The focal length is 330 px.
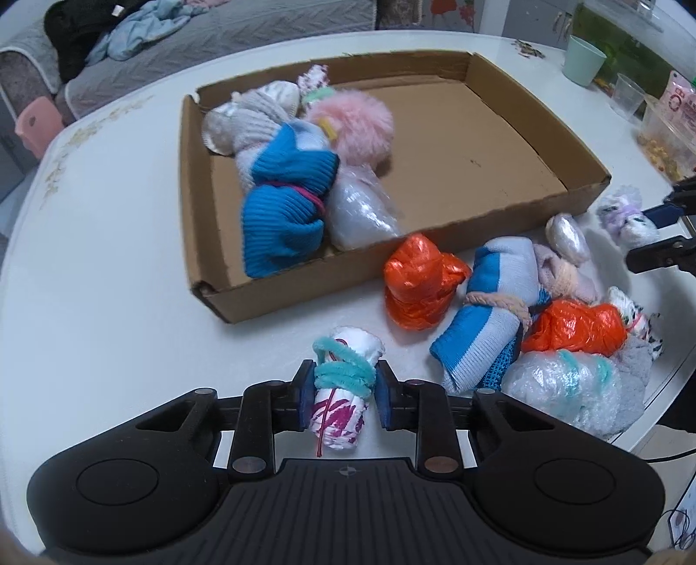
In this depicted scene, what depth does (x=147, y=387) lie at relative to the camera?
0.560 ft

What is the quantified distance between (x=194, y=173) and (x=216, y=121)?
6.7 cm

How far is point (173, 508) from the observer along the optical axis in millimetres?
43

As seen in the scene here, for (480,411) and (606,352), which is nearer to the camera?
(480,411)

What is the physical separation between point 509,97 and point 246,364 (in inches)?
13.93

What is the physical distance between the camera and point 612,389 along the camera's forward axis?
131 mm

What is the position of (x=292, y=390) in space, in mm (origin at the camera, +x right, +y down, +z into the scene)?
(-20, 33, 110)

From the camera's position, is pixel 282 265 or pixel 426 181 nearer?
pixel 282 265

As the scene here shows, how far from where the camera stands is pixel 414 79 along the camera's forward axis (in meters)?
0.301

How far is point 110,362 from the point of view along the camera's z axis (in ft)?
0.577

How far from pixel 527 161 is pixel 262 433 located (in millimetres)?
309

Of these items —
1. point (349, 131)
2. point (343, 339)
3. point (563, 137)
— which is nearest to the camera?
point (343, 339)

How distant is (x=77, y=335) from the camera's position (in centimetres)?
18.3

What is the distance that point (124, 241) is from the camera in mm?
218

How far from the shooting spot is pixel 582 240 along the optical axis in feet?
0.582

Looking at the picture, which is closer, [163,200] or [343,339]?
[343,339]

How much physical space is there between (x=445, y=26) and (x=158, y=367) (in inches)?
65.86

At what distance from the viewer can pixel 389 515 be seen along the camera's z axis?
4.7 centimetres

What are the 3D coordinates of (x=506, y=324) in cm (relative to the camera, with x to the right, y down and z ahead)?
(8.1, 1.4, 15.2)

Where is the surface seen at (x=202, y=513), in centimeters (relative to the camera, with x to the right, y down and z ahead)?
(-2.6, 3.8, 4.4)

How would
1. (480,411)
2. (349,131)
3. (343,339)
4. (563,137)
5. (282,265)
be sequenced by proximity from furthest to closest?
(563,137)
(349,131)
(282,265)
(343,339)
(480,411)

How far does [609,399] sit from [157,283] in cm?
29.7

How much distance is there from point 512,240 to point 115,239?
297 mm
